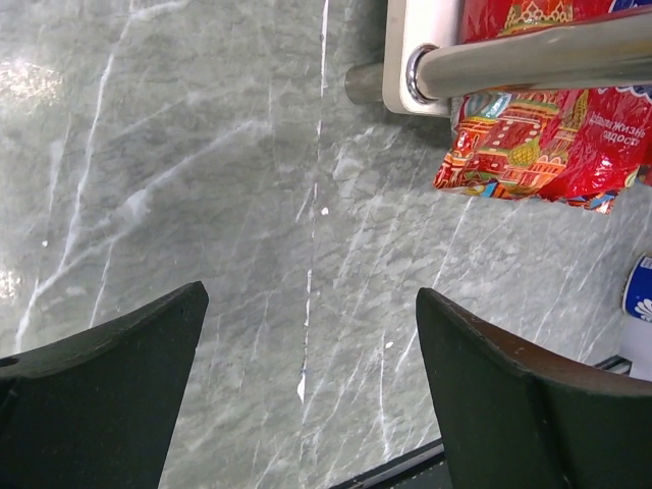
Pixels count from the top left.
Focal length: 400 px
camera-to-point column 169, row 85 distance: 21.0cm.
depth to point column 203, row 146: 22.7cm.
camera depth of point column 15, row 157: 18.4cm.
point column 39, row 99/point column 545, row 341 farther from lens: Point column 545, row 341.
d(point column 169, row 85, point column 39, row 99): 6.0cm.
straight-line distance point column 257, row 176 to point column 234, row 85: 5.4cm.
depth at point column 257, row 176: 24.9cm.
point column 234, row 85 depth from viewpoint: 22.7cm.
